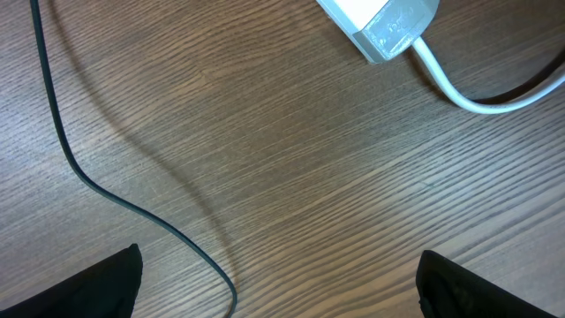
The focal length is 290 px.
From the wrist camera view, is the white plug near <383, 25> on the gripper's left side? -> No
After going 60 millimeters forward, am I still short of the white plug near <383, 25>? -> Yes
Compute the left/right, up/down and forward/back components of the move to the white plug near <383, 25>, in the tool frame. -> Right 67 millimeters, up 73 millimeters, forward 134 millimeters
